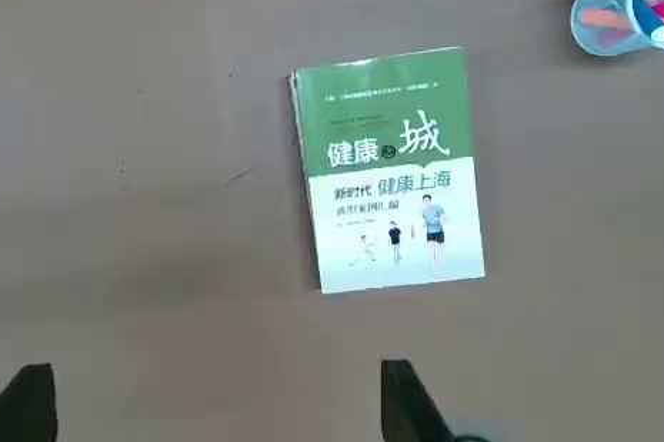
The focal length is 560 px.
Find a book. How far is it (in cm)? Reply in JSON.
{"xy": [383, 124], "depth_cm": 57.1}
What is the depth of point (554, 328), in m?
0.627
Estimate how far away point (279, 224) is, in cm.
62.5
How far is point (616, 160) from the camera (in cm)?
60.8
